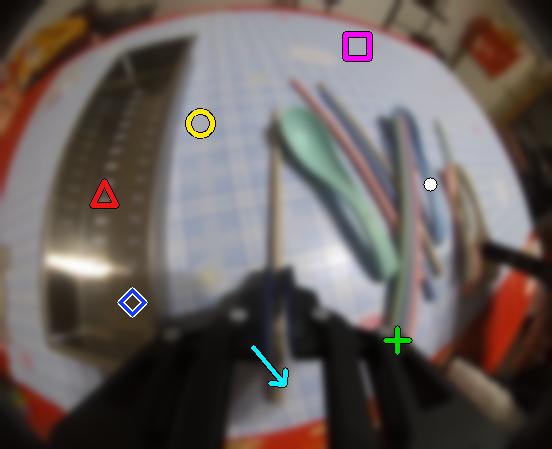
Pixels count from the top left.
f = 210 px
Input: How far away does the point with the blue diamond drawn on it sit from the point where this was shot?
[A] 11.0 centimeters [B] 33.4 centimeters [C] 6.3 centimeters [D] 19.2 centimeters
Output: A
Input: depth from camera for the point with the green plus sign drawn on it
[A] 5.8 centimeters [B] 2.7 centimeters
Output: A
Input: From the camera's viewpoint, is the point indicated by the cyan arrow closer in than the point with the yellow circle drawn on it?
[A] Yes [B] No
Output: A
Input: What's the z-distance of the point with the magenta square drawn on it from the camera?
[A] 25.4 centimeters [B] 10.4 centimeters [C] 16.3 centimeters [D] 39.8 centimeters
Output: A
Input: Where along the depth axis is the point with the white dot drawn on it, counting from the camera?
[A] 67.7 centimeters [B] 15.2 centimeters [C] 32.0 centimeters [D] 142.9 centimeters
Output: B
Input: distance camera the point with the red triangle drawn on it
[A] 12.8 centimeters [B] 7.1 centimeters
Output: A
